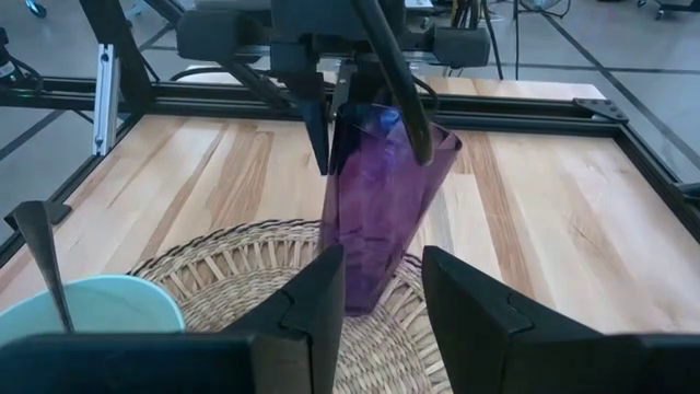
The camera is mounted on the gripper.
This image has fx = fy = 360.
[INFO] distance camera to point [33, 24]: 3.07 meters
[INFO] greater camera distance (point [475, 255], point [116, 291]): point [475, 255]
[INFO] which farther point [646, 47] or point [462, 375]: point [646, 47]
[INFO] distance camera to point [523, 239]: 0.38 meters
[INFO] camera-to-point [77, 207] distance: 0.41 meters
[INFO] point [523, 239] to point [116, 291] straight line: 0.38 meters
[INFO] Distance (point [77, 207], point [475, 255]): 0.45 meters
